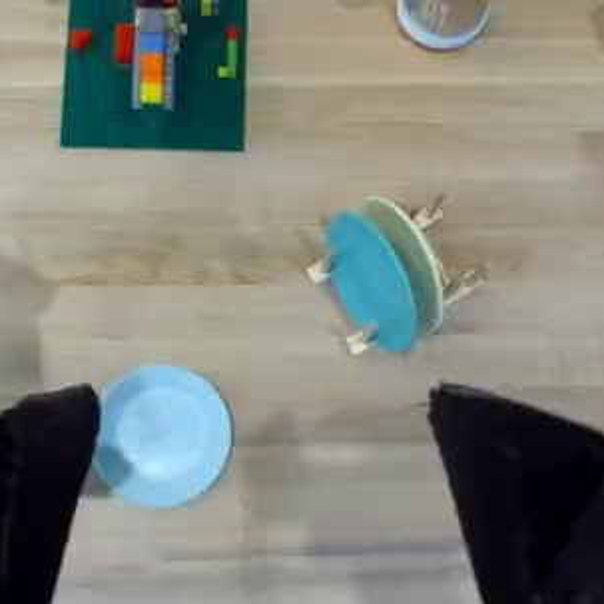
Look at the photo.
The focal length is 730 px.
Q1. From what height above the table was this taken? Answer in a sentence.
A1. It's 60.3 centimeters up.

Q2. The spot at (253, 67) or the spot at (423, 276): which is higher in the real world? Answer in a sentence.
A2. The spot at (423, 276) is higher.

